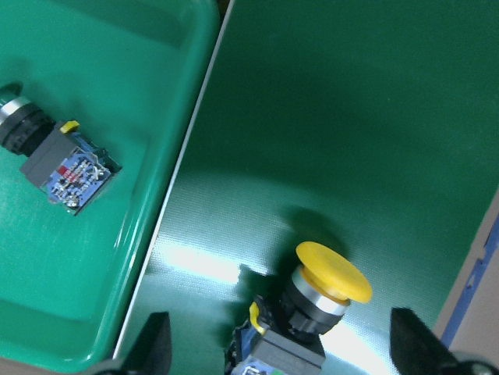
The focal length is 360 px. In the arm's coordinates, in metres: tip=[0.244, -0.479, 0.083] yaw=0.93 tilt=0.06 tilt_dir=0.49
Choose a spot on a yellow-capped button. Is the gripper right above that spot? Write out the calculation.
Yellow-capped button: pixel (335, 277)
Spot straight below the gripper: (274, 306)
Gap right in the picture ~ 0.024 m
Gap up in the picture ~ 0.019 m
Picture right, in the arm's axes = (cos(yaw), sin(yaw)) = (cos(0.93), sin(0.93)) = (0.598, 0.802)
Picture up, in the arm's axes = (-sin(yaw), cos(yaw)) = (-0.802, 0.598)
Move = gap right * picture right + gap up * picture up = 0.024 * (0.598, 0.802) + 0.019 * (-0.802, 0.598) = (-0.001, 0.031) m
Target = tip + move = (0.244, -0.479) + (-0.001, 0.031) = (0.243, -0.448) m
Length of the move = sqrt((-0.001)**2 + 0.031**2) = 0.031 m
Lined up (within 0.02 m)? 0.031 >= 0.02, so no
